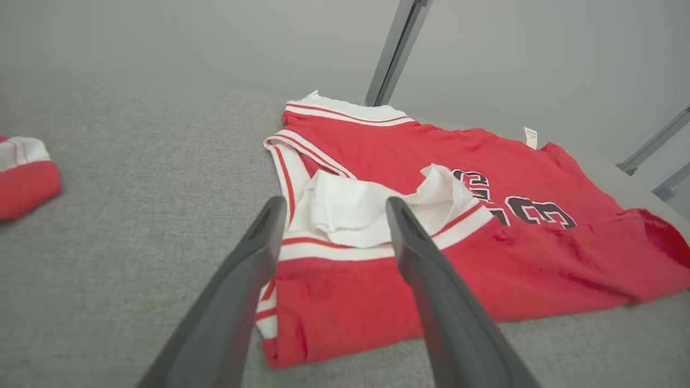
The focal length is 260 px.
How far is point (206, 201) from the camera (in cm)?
17.1
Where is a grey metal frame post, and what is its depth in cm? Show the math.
Position in the image: (389, 69)
Edge pixels: (383, 46), (408, 56)
Span in the image = √((408 − 383)² + (56 − 46)²) = 27 px
True span ≈ 6.1 cm
Distance = focal length × true span / span in the image = 260 × 6.1 / 27 = 58.7 cm
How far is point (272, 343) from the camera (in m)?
0.121
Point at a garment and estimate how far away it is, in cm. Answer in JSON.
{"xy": [554, 254], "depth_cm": 19.9}
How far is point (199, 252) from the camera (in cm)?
14.5
